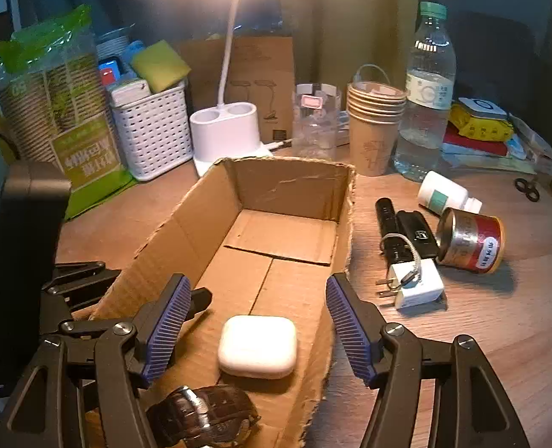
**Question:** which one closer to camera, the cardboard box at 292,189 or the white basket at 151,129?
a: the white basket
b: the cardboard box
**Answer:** b

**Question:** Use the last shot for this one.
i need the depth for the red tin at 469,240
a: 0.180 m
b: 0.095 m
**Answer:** a

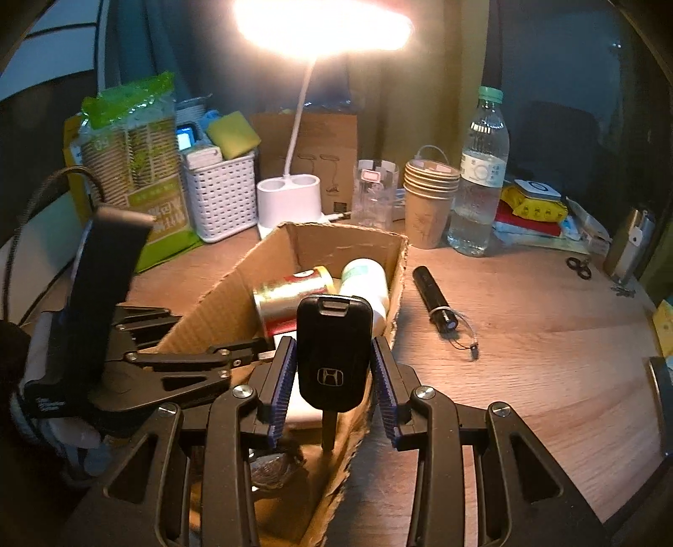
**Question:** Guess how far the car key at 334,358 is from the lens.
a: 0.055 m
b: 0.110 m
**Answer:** b

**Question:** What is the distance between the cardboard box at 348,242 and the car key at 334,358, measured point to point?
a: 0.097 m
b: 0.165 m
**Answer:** b

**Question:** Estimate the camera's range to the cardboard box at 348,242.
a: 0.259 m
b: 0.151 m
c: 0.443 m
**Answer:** a

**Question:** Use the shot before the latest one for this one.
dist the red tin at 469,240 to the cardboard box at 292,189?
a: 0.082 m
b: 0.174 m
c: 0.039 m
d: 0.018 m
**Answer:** b

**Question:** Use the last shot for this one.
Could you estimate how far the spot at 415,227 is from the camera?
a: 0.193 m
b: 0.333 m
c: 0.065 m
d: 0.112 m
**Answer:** b

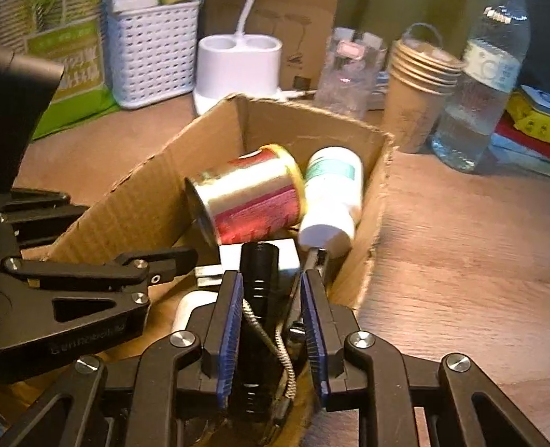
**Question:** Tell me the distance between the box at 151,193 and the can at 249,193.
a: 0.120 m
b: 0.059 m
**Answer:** b

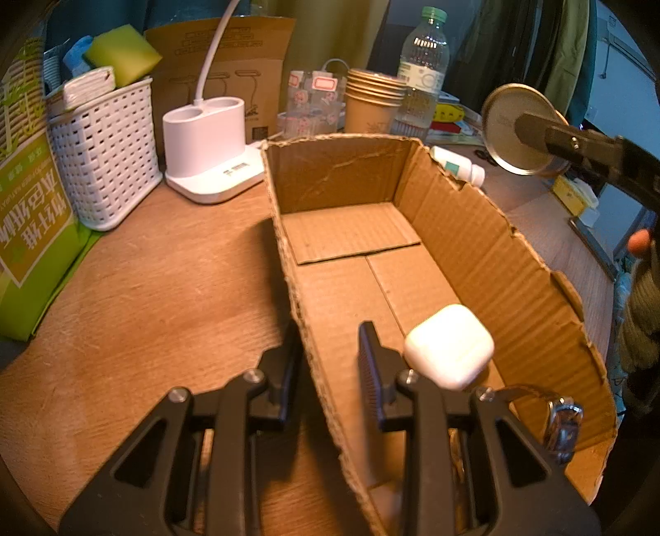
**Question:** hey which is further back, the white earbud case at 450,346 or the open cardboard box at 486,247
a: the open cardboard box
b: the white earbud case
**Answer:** a

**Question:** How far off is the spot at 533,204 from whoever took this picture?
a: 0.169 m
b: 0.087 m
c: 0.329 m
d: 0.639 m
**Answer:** c

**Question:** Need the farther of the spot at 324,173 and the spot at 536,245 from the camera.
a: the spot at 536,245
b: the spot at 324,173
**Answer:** a

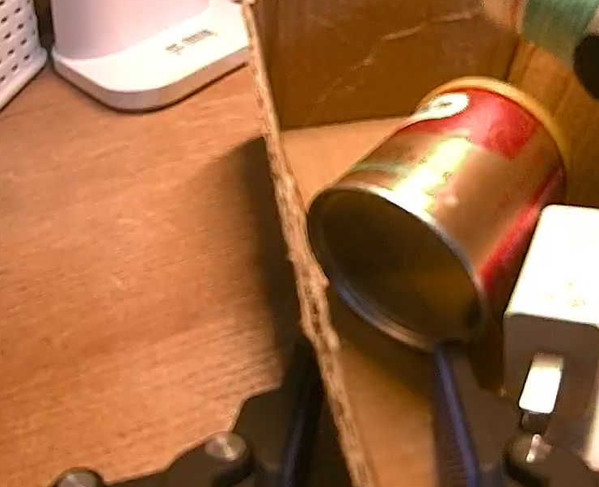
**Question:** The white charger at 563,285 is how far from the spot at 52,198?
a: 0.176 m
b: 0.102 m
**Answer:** a

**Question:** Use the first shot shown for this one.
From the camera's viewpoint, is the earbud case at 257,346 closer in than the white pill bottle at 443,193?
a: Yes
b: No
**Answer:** a

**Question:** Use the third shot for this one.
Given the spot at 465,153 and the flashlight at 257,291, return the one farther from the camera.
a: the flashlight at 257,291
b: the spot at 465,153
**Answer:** b

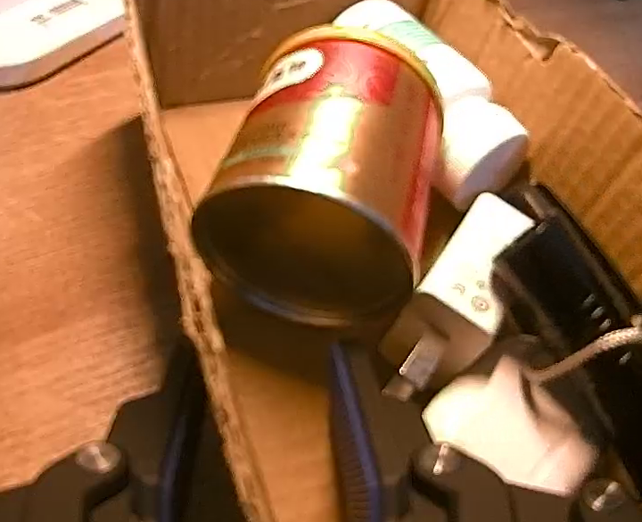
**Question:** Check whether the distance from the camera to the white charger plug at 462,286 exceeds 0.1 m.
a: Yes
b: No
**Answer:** a

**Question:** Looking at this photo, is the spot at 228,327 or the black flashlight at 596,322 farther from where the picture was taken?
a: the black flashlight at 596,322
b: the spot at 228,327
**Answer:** b

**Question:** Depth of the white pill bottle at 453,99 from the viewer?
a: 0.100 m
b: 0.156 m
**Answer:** b

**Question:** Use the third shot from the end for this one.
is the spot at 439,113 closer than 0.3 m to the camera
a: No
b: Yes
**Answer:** a

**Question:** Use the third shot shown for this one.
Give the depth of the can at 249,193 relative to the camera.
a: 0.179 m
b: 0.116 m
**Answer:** a

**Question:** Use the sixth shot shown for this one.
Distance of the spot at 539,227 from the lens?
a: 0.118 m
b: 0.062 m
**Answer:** a

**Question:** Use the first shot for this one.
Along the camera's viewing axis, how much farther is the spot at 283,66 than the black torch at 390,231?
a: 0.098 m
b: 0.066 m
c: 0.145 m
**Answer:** b

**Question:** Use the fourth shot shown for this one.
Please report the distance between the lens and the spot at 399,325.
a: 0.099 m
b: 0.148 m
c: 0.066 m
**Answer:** b

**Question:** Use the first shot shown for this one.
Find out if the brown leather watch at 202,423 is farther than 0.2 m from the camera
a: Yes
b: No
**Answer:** b

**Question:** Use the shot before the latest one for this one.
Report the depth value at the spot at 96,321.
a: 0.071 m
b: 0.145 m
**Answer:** b

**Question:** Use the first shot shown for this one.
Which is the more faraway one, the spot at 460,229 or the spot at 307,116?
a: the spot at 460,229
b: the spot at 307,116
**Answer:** b

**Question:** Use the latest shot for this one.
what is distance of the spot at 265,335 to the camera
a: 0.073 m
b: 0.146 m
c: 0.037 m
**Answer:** b

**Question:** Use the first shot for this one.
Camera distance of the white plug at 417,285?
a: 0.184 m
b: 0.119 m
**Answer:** a

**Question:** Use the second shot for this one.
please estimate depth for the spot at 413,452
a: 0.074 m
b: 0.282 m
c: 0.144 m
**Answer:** c

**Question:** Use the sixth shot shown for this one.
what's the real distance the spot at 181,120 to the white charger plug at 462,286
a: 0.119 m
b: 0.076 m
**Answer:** a

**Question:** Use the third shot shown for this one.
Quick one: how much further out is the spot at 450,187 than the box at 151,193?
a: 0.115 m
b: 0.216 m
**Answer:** a

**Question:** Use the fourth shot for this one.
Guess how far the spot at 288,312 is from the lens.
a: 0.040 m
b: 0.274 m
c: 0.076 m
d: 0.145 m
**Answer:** d

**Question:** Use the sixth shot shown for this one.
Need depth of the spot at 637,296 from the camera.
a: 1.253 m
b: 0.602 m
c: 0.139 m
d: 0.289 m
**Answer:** c

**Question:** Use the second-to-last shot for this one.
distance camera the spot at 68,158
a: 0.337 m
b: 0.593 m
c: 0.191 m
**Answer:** c

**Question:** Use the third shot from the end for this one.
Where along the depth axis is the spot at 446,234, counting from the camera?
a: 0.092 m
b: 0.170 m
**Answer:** b

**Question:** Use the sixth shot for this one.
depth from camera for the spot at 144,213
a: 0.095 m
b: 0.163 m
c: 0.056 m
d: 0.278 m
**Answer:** b

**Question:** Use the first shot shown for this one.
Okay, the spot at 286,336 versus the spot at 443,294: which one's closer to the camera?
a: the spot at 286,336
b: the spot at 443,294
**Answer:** a

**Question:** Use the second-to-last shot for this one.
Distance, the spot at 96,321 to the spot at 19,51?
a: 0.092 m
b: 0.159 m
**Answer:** b

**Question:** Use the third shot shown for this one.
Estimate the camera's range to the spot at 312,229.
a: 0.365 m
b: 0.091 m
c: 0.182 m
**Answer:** c

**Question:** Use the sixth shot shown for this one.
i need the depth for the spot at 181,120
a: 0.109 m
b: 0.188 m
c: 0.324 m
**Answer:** b

